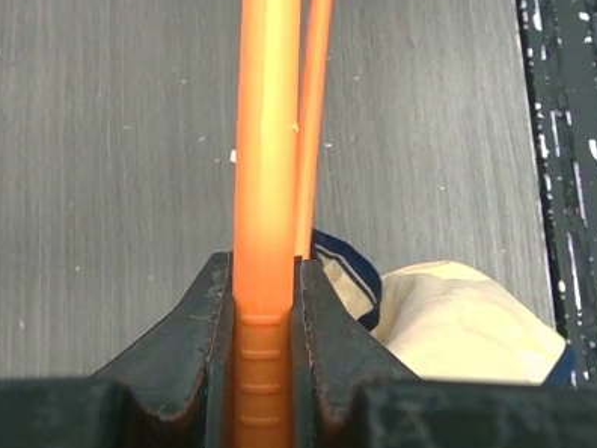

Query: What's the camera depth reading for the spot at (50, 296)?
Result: 44.0cm
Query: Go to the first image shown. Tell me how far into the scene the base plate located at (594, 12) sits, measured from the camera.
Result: 42.3cm
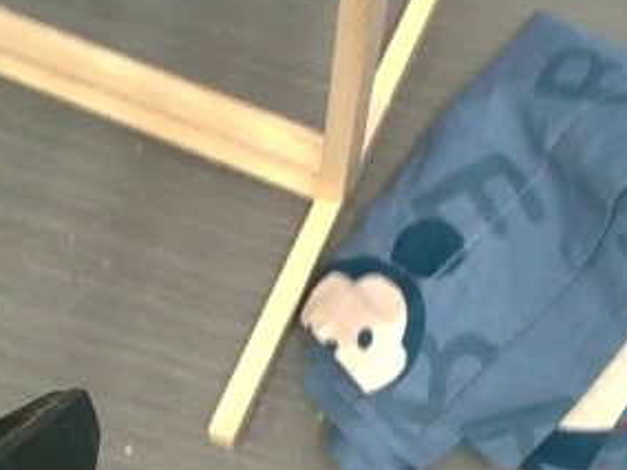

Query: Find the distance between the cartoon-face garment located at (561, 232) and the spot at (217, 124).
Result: 16.8cm
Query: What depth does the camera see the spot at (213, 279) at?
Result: 46.7cm
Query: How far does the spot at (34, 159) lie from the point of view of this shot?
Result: 48.9cm
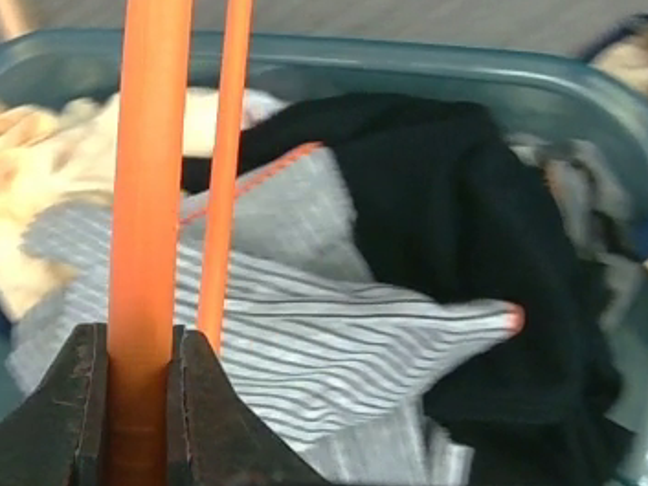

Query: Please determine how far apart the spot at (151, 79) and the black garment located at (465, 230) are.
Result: 24.4cm
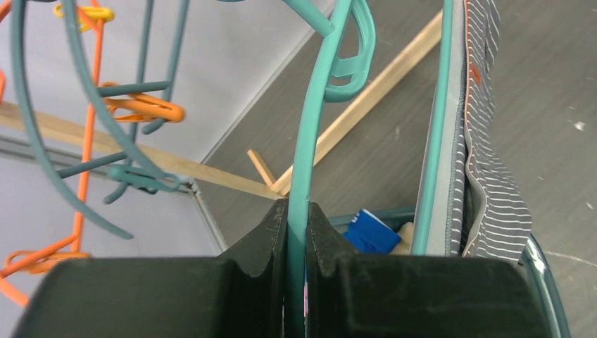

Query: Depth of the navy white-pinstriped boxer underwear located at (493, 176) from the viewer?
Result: 20.5cm
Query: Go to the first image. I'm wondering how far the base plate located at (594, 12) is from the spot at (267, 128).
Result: 38.7cm
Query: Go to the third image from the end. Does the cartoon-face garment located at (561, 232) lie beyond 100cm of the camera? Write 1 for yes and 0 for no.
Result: 0
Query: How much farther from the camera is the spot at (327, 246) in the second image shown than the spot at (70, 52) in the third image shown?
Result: 7.2cm
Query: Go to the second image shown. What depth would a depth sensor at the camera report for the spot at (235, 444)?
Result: 42.4cm
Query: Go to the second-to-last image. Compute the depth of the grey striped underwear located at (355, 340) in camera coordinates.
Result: 34.0cm
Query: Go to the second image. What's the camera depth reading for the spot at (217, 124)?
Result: 45.3cm
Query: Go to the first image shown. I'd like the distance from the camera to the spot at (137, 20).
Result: 46.4cm
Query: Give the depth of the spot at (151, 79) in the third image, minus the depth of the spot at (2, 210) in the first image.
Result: -33.6cm
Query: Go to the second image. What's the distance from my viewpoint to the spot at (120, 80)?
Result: 45.8cm
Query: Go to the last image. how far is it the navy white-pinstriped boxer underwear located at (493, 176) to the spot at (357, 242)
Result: 22.2cm
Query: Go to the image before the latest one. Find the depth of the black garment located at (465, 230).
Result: 34.8cm
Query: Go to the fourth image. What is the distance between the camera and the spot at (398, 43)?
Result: 58.0cm
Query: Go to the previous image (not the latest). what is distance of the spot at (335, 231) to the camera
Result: 36.2cm
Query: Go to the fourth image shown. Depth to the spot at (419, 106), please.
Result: 52.8cm
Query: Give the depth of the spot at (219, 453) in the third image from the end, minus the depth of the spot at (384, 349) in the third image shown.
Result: 9.5cm
